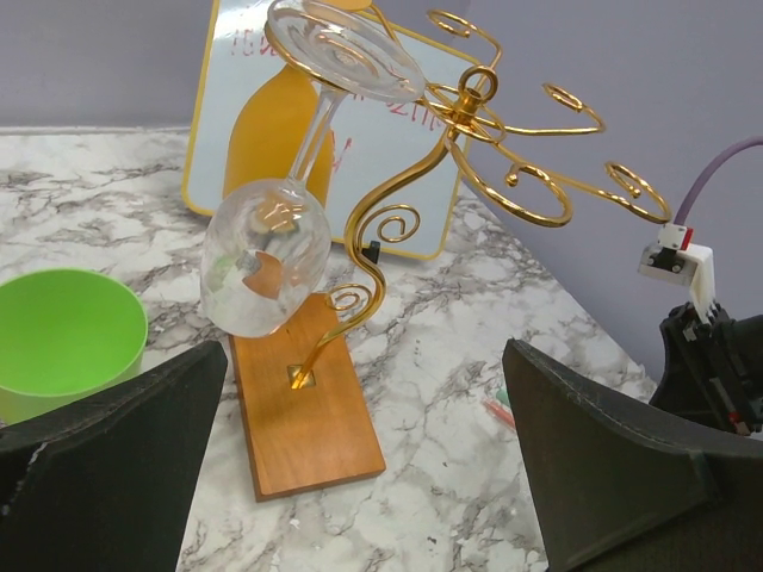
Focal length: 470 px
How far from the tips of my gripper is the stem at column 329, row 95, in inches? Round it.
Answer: About 5 in straight-line.
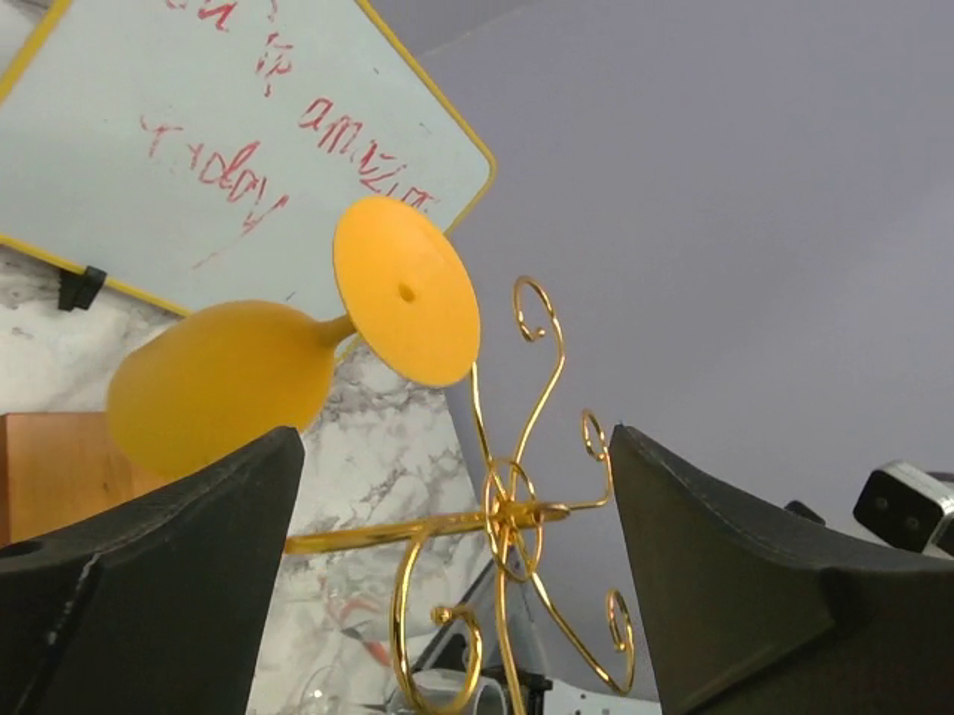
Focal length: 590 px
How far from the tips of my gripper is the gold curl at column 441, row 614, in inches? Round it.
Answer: About 3 in straight-line.
